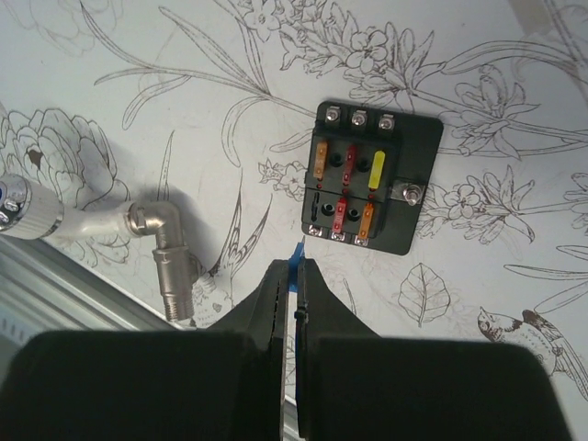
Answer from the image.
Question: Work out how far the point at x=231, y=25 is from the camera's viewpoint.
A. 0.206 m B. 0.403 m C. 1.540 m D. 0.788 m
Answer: A.

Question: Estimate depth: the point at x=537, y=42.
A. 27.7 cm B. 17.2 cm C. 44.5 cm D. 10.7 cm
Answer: B.

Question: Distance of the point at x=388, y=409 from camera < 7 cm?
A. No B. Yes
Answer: B.

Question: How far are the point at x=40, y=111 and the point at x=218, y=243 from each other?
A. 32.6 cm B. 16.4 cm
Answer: B.

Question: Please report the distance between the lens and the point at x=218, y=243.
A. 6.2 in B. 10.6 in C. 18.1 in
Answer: B.

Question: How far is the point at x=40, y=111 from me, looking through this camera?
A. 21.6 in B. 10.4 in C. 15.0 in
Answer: B.

